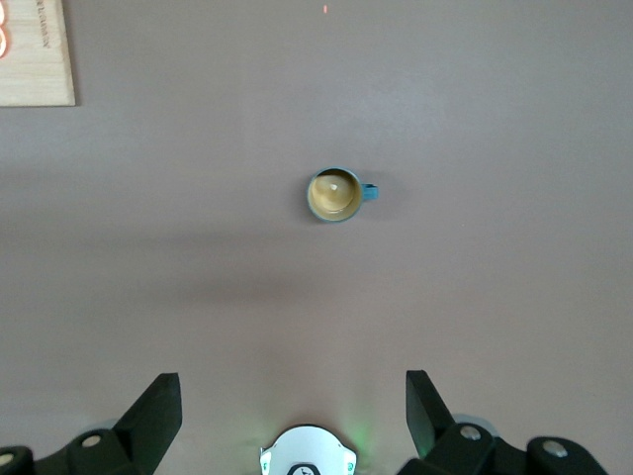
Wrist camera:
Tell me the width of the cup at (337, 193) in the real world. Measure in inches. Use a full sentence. From the image, the width of the cup at (337, 193) is estimated at 3.7 inches.
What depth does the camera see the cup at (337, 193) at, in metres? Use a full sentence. The distance between the lens and the cup at (337, 193) is 0.652 metres.
